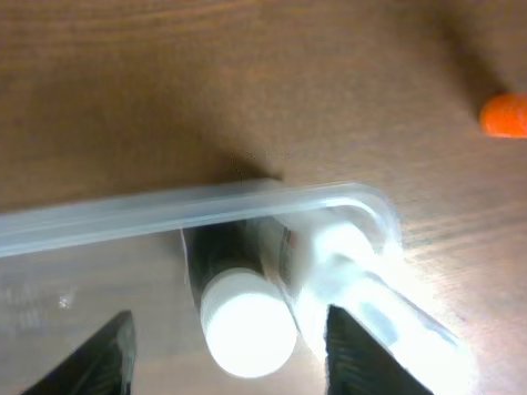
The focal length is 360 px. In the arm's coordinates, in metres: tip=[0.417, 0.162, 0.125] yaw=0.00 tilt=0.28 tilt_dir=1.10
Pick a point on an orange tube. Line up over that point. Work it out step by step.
Orange tube: at (519, 115)
Spot straight below the gripper: (204, 282)
Offset right in the image: about 0.195 m
Offset up in the image: about 0.063 m
Image right, in the arm's axes = (cos(yaw), sin(yaw)) = (cos(0.00), sin(0.00)) = (1.000, 0.000)
Image up, in the arm's axes = (-sin(yaw), cos(yaw)) = (0.000, 1.000)
Move = offset right * image right + offset up * image up = 0.195 * (1.000, 0.000) + 0.063 * (0.000, 1.000) = (0.195, 0.063) m
Goal = tip + move = (0.417, 0.162) + (0.195, 0.063) = (0.612, 0.225) m
Distance to move = sqrt(0.195^2 + 0.063^2) = 0.205 m
Lined up to begin with (within 0.02 m)? 0.205 >= 0.02, so no
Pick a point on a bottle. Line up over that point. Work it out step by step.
Bottle: at (245, 315)
Spot straight below the gripper: (204, 282)
Offset right in the image: about 0.013 m
Offset up in the image: about -0.008 m
Image right, in the arm's axes = (cos(yaw), sin(yaw)) = (cos(0.00), sin(0.00)) = (1.000, 0.000)
Image up, in the arm's axes = (-sin(yaw), cos(yaw)) = (0.000, 1.000)
Move = offset right * image right + offset up * image up = 0.013 * (1.000, 0.000) + (-0.008) * (0.000, 1.000) = (0.013, -0.008) m
Goal = tip + move = (0.417, 0.162) + (0.013, -0.008) = (0.430, 0.154) m
Distance to move = sqrt(0.013^2 + (-0.008)^2) = 0.015 m
Lined up to begin with (within 0.02 m)? 0.015 < 0.02, so yes
